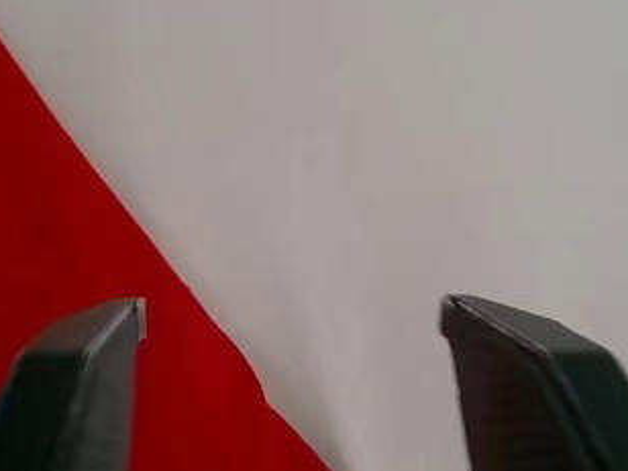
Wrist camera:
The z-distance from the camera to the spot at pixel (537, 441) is 7.0 cm.
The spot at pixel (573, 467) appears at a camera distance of 6.4 cm.
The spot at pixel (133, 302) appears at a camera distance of 9.3 cm.
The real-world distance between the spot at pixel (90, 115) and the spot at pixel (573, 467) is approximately 14.6 cm.
